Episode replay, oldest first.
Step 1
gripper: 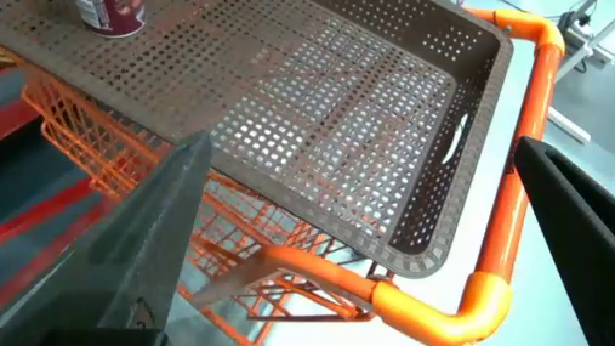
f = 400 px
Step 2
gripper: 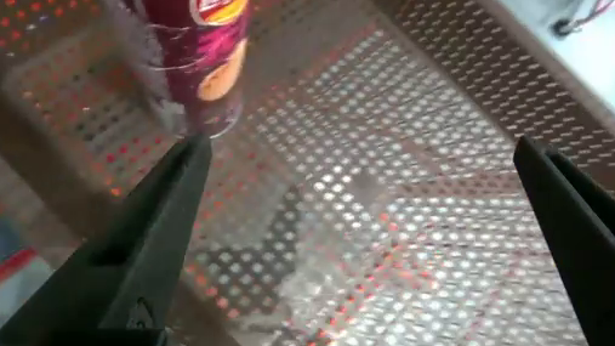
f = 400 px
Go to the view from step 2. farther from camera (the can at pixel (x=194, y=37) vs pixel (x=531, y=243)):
Pixel (x=531, y=243).
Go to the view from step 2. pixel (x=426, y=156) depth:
36.3 centimeters.
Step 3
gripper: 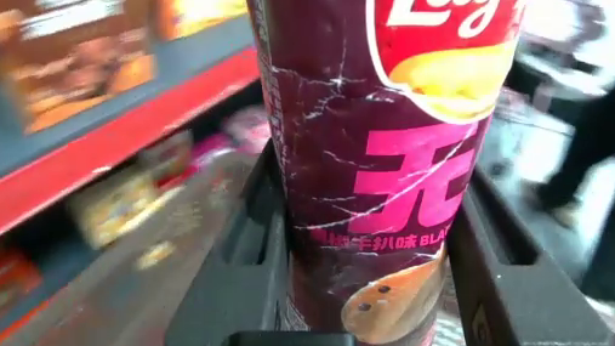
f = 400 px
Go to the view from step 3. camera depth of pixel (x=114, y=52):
40.4 centimeters.
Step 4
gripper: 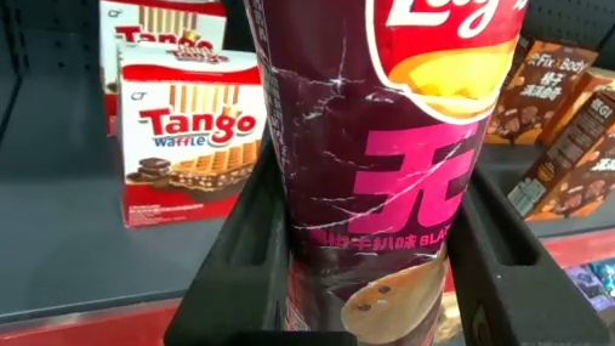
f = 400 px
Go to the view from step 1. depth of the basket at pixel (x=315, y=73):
47.6 centimeters.
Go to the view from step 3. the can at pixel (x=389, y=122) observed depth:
6.6 centimeters.
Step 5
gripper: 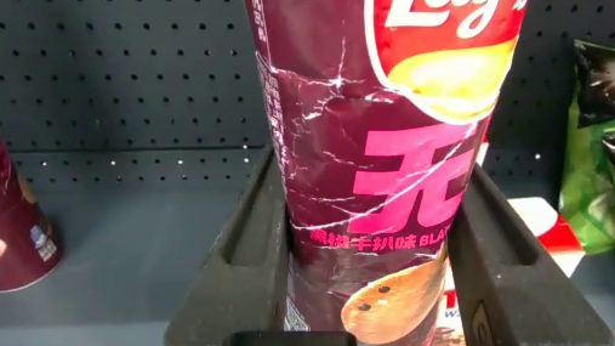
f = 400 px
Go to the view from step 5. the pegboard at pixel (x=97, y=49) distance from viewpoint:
37.3 centimeters.
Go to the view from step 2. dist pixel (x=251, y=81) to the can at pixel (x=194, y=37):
15.9 centimeters.
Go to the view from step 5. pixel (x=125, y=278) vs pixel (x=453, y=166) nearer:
Pixel (x=453, y=166).
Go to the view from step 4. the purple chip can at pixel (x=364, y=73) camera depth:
6.0 centimeters.
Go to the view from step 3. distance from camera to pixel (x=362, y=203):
7.9 centimeters.
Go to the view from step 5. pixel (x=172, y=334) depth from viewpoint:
6.8 centimeters.
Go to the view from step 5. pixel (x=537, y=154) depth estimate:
43.5 centimeters.
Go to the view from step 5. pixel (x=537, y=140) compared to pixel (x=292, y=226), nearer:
Pixel (x=292, y=226).
